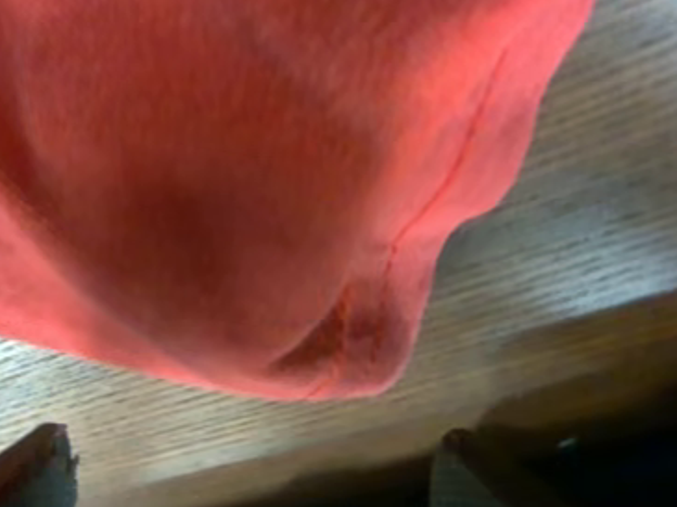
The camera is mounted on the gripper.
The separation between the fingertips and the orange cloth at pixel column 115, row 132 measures 2.1 inches.
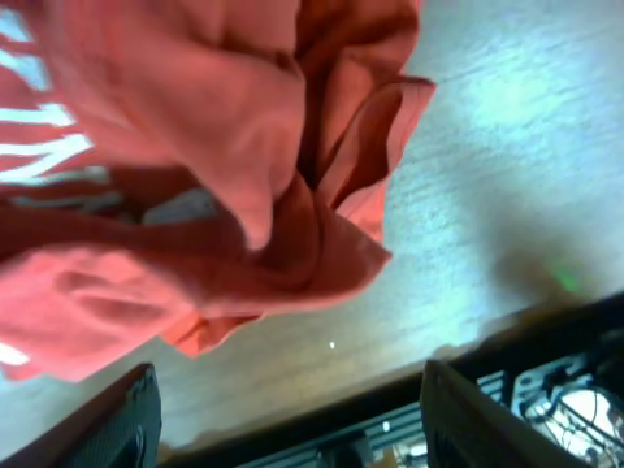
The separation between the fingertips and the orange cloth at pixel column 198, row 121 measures 3.2 inches.
